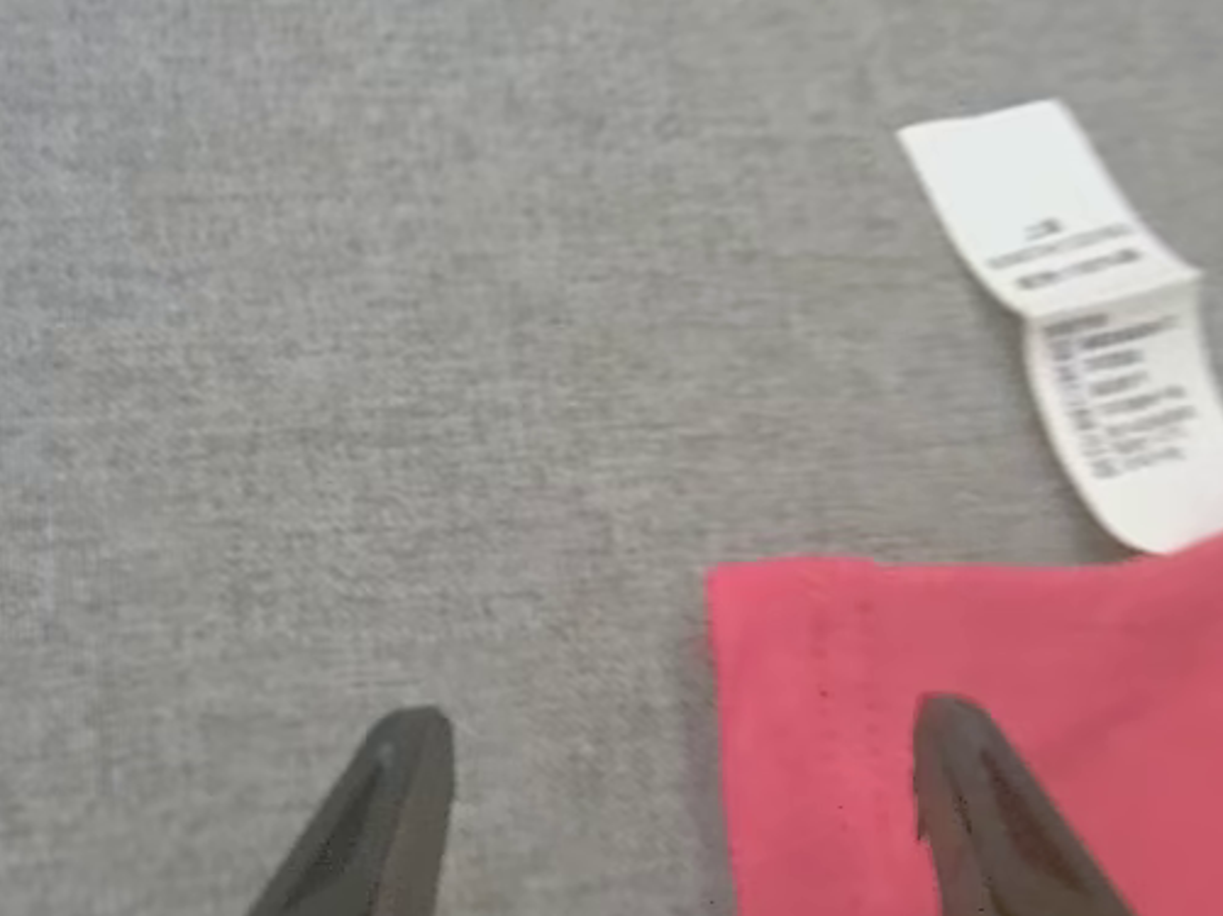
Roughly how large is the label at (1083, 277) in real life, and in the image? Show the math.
True size: about 6.2 cm
Edges: (1002, 114), (1212, 533)
Apparent size = sqrt((1212 - 1002)^2 + (533 - 114)^2) = 469 px
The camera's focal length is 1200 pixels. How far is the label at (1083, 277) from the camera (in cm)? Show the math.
Depth = focal length * true size / apparent size = 1200 * 6.2 / 469 = 15.9 cm
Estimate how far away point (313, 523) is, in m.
0.125
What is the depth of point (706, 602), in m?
0.133
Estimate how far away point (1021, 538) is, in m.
0.144
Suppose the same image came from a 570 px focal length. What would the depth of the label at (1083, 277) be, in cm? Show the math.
Depth = focal length * true size / apparent size = 570 * 6.2 / 469 = 7.5 cm
